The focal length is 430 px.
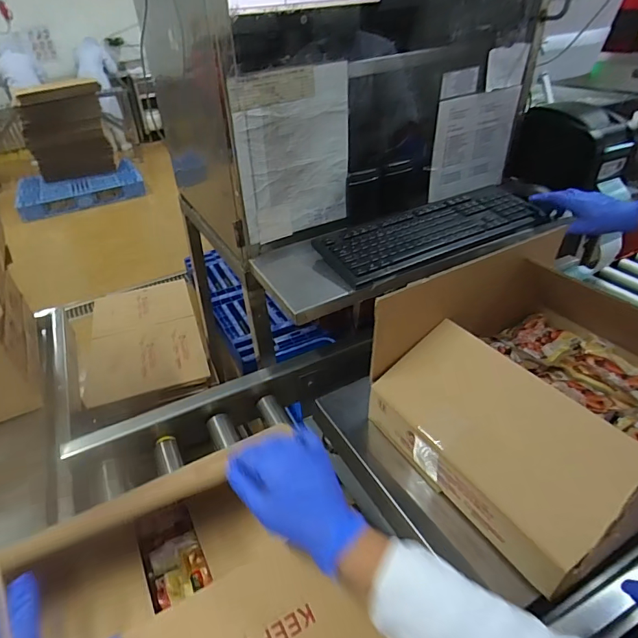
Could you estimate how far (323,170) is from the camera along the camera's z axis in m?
0.794

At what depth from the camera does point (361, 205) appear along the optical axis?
0.940 metres

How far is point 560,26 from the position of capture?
133.5cm

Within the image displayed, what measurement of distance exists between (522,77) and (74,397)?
1.197 metres

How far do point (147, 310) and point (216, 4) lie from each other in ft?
4.650

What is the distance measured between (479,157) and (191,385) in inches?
41.98

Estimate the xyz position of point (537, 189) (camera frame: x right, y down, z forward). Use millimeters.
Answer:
(442, -266, 927)

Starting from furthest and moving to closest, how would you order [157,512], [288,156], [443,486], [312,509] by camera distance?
[288,156], [443,486], [157,512], [312,509]

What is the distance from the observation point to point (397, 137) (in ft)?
3.747

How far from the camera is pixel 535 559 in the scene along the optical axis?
521 mm

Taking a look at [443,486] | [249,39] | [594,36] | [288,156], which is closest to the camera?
[443,486]

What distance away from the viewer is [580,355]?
773mm

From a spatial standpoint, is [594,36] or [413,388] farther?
[594,36]

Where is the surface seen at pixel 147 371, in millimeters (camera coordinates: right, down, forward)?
(-628, 191, 1503)

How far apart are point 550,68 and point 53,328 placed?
66.47 inches

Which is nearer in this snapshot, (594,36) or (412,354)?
(412,354)

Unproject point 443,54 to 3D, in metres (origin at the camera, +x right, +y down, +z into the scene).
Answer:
(0.224, -0.485, 0.812)

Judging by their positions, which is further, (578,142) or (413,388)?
(578,142)

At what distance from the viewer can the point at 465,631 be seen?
34.3 centimetres

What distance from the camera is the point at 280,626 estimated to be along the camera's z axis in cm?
41.2

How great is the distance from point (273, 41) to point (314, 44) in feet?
0.714

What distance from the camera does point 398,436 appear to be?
696mm

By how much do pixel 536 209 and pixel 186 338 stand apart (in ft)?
4.087
